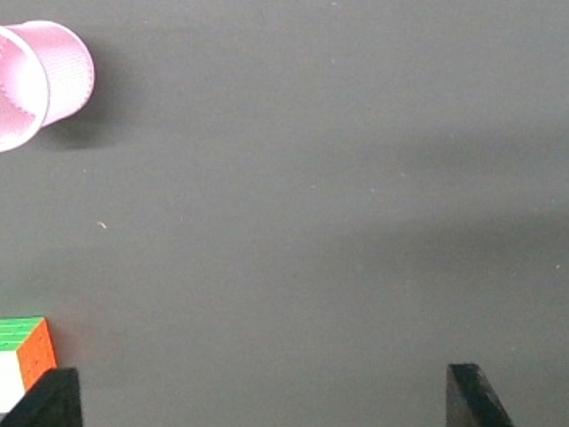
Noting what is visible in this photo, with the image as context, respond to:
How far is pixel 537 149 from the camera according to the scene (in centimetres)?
50.4

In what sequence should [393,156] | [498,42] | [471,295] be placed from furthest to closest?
[471,295]
[393,156]
[498,42]

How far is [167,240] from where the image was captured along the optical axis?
55.8 centimetres

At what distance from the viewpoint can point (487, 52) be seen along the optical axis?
48.2 centimetres

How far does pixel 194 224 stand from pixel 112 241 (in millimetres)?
77

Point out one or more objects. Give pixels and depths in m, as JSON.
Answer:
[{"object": "small colour cube", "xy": [4, 363], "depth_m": 0.547}, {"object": "pink cup", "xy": [4, 83], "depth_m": 0.497}]

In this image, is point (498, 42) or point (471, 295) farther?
point (471, 295)

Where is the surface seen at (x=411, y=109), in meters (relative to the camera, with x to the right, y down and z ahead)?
(0.103, -0.085, 0.502)

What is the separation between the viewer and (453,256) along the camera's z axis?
0.541m

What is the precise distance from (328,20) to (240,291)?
24.9 centimetres

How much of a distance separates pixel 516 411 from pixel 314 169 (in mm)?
298

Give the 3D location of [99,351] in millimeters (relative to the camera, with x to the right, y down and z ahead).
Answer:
(-173, 129, 601)

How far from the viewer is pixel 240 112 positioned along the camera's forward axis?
51.5 cm

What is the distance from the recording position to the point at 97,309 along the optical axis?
1.925 ft

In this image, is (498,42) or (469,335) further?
(469,335)

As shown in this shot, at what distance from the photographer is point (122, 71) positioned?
51.1 centimetres

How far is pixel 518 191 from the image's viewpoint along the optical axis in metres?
0.517

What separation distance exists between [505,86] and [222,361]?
35.0cm
